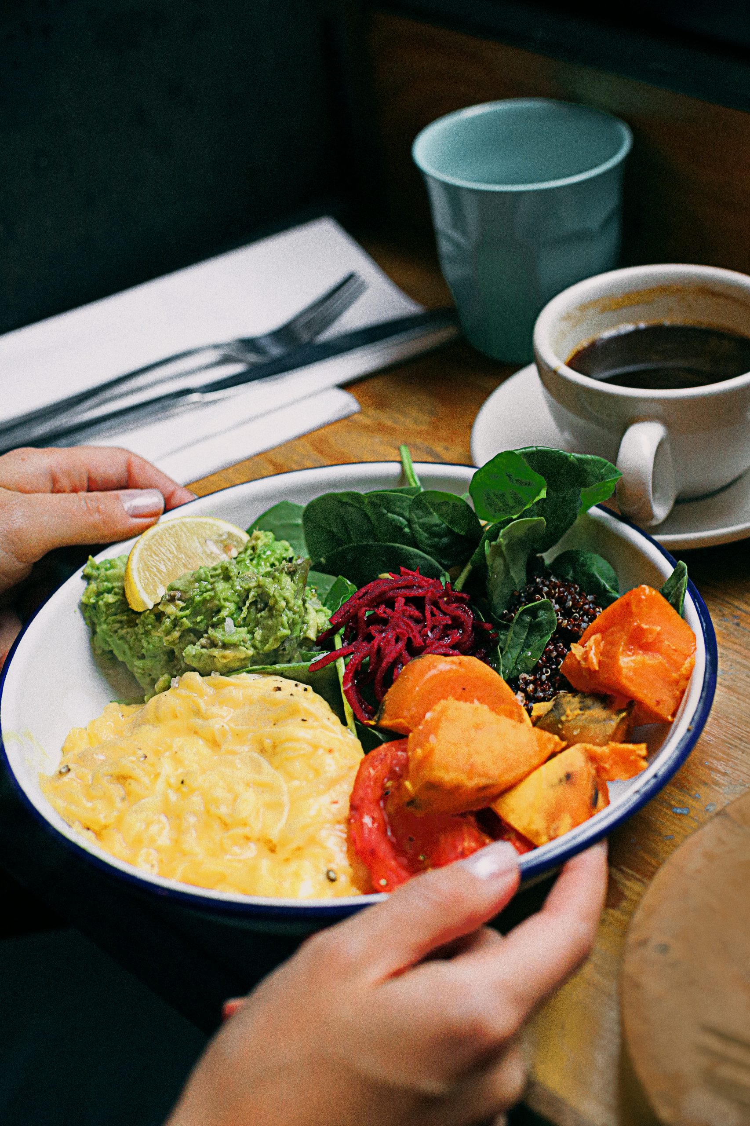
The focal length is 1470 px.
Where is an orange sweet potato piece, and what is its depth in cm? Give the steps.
Pixel: (468, 757)
Edge pixels: (405, 777), (555, 735)
Size in the image = sqrt((555 - 405)**2 + (777 - 735)**2) = 156 px
Physical size ~ 4.4 cm
Depth = focal length * physical size / size in the image = 1470 * 4.4 / 156 = 41.5 cm
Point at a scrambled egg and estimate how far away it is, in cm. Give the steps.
Pixel: (219, 785)
Edge pixels: (43, 776), (347, 803)
Size in the image = sqrt((347 - 43)**2 + (803 - 776)**2) = 305 px
Physical size ~ 9.3 cm
Depth = focal length * physical size / size in the image = 1470 * 9.3 / 305 = 44.8 cm
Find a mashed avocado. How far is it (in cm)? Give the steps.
Pixel: (207, 615)
Edge pixels: (90, 628), (318, 601)
Size in the image = sqrt((318 - 90)**2 + (628 - 601)**2) = 230 px
Physical size ~ 7.8 cm
Depth = focal length * physical size / size in the image = 1470 * 7.8 / 230 = 49.9 cm
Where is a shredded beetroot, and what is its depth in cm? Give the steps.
Pixel: (400, 633)
Edge pixels: (312, 669), (467, 604)
Size in the image = sqrt((467 - 312)**2 + (669 - 604)**2) = 168 px
Physical size ~ 5.7 cm
Depth = focal length * physical size / size in the image = 1470 * 5.7 / 168 = 49.9 cm
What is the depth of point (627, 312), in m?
0.577
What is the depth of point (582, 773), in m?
0.424
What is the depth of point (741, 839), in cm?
41.0
